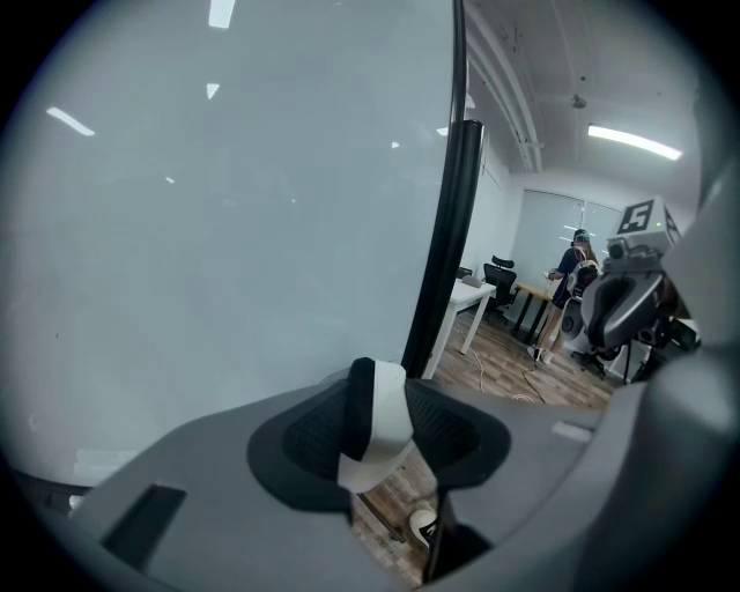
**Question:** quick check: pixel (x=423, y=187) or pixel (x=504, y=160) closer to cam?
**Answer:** pixel (x=423, y=187)

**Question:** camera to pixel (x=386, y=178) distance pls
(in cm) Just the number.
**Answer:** 8.6

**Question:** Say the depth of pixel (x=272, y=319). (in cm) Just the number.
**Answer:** 7.5

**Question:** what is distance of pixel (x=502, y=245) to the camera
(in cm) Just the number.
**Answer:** 262.9

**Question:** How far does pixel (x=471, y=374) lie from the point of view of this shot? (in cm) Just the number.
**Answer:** 142.3

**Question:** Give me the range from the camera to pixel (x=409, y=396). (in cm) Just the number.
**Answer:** 9.1

